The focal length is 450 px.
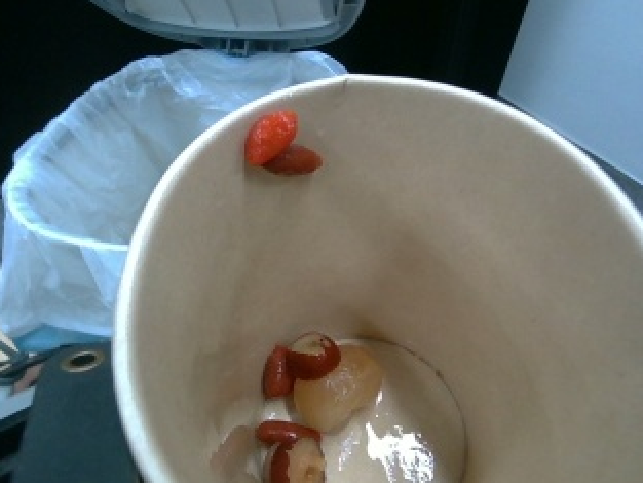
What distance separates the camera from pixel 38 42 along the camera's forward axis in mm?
972

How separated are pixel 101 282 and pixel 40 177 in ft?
0.294

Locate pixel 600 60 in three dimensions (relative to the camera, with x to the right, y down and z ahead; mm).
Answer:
(847, -549, 1344)

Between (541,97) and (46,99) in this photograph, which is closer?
(46,99)

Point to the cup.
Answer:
(504,251)

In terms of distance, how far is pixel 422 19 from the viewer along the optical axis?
143.1 centimetres

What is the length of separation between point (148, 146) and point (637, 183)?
1.536m

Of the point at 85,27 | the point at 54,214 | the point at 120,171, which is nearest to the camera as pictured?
the point at 54,214

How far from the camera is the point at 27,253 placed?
0.746ft

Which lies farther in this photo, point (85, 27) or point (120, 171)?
point (85, 27)

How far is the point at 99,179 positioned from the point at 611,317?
323 mm

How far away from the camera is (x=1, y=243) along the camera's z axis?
1362 millimetres

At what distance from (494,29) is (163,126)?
1316 millimetres

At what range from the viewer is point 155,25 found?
0.327 meters

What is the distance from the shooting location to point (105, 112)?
12.44 inches

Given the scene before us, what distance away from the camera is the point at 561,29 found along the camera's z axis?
1.409 meters

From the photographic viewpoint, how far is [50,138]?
27.3 centimetres

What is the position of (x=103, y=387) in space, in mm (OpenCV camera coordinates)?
(-31, 21, 64)
